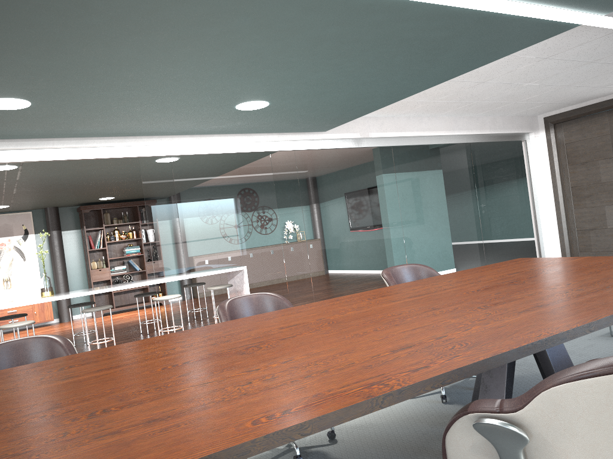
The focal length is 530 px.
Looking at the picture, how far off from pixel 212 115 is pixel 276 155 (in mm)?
1275

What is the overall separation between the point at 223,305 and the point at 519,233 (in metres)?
5.37

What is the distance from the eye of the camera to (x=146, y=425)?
1126 mm

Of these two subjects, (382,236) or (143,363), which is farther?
(382,236)

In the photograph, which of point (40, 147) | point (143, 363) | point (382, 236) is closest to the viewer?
point (143, 363)

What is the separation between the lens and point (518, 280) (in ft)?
8.22

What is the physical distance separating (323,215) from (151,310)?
201 inches

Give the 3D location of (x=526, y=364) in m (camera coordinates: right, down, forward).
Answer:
(1.45, 0.89, 3.50)

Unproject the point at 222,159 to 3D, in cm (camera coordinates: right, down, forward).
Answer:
(-78, -66, 496)

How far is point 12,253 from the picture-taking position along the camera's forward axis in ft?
30.0

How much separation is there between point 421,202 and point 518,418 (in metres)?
5.21

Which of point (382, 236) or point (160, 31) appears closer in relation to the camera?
point (160, 31)

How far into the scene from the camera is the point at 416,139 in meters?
6.17

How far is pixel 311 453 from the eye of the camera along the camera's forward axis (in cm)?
256

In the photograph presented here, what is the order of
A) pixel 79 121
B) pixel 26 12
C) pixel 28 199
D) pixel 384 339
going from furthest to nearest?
pixel 28 199 > pixel 79 121 > pixel 26 12 > pixel 384 339

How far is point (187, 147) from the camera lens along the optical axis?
4.77 meters

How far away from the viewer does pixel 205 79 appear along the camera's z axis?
3146 mm

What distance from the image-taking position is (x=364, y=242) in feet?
18.8

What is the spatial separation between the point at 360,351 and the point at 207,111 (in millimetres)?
2832

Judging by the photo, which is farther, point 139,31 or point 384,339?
point 139,31

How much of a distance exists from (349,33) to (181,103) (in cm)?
141

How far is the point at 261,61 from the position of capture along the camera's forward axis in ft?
9.69

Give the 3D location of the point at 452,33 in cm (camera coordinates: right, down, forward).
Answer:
(79, -107, 289)
